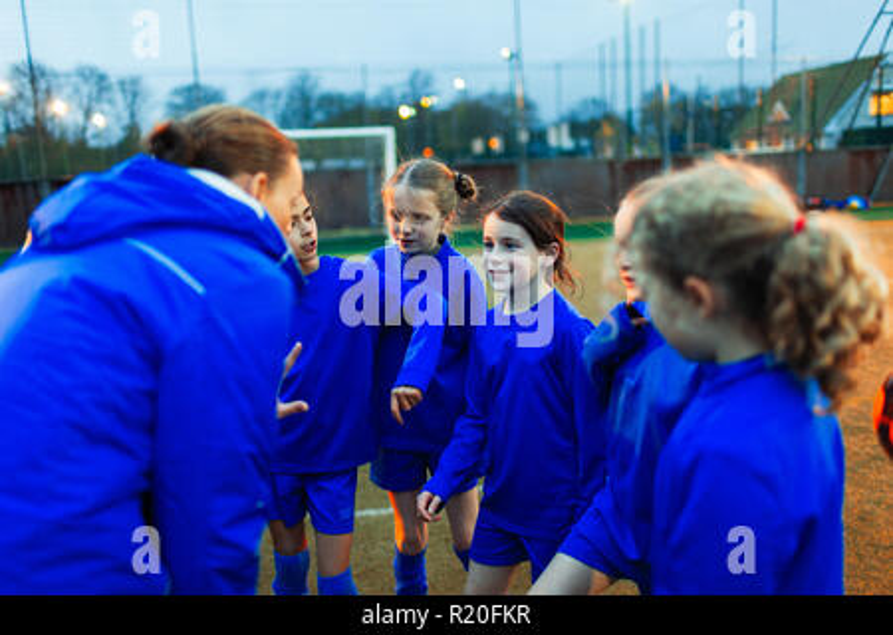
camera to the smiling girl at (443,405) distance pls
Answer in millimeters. 2617 mm.
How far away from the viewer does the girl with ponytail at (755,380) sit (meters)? 1.631 m.
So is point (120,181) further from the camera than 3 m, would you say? No.
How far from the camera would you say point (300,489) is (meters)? 2.500 m.
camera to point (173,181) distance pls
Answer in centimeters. 171.1 cm.
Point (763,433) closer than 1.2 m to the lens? No.
